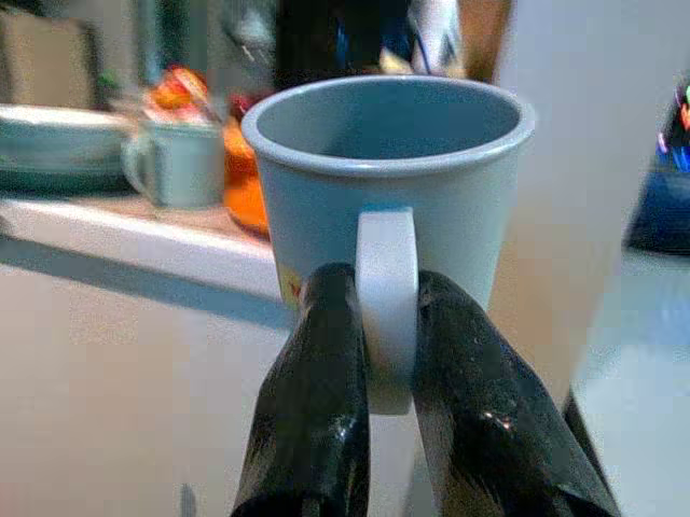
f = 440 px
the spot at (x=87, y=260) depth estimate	42 cm
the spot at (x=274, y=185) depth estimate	11 cm
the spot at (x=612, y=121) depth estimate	24 cm
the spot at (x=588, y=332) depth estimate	29 cm
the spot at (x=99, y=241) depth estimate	39 cm
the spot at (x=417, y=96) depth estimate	16 cm
